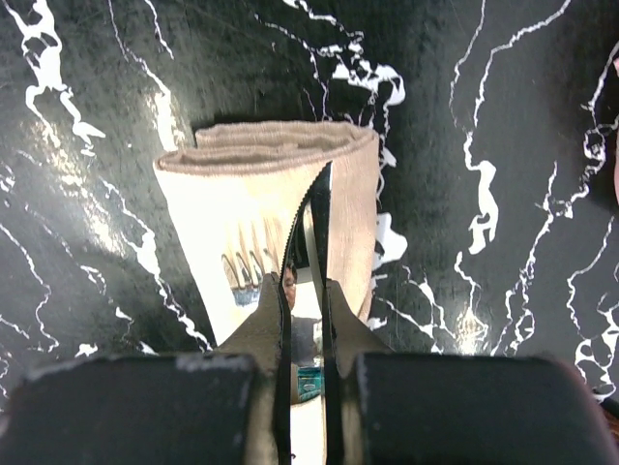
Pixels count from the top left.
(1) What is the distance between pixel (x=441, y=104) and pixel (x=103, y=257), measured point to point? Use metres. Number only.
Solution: 0.189
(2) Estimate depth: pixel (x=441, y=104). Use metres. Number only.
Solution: 0.160
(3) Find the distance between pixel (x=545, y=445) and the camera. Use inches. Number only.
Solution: 1.2
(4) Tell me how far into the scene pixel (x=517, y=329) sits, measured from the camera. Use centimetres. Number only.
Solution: 23.5
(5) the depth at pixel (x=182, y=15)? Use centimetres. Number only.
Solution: 14.3
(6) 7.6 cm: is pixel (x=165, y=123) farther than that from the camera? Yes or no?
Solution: yes
